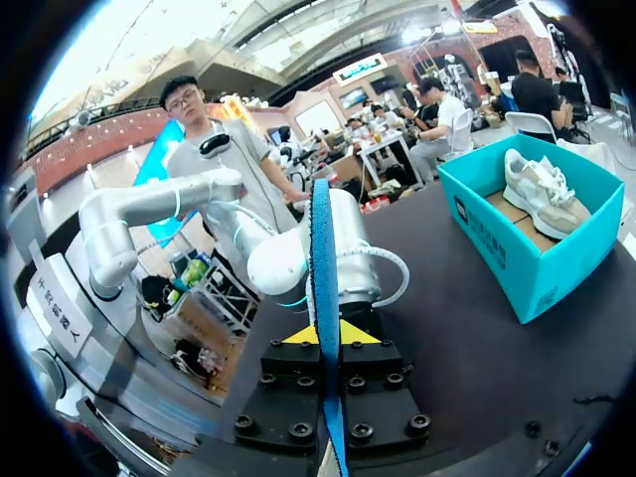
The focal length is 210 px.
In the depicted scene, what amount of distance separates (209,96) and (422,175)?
214.90 inches

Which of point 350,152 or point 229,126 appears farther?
point 350,152

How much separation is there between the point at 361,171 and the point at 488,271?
2.34 m

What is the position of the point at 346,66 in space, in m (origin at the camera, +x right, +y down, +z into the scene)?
(0.468, -6.067, 5.186)

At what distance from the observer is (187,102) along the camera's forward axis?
1.856 ft

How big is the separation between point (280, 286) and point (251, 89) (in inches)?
287.91

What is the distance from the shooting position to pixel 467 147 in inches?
62.37

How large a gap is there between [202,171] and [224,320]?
173.2 centimetres

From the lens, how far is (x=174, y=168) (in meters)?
0.68

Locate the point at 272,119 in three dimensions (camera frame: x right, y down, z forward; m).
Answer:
(-1.950, -4.072, 5.764)

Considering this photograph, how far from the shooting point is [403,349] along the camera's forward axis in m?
0.30

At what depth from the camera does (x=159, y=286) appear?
1620 mm

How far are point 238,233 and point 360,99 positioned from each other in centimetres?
715.7

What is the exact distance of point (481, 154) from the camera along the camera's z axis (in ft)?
1.29

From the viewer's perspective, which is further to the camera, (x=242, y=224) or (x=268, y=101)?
(x=268, y=101)

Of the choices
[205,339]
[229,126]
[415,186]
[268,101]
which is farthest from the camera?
[268,101]

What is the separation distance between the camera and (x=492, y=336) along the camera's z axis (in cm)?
22.3

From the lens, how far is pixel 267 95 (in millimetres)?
5757

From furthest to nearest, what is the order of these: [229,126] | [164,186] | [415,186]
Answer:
[415,186]
[229,126]
[164,186]

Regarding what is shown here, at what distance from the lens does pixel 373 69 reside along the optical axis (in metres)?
5.01

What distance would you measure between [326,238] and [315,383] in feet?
0.20

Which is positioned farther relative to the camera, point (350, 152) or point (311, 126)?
point (311, 126)

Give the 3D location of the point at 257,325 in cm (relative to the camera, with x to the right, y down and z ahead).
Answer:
(-22.9, 24.8, 57.9)
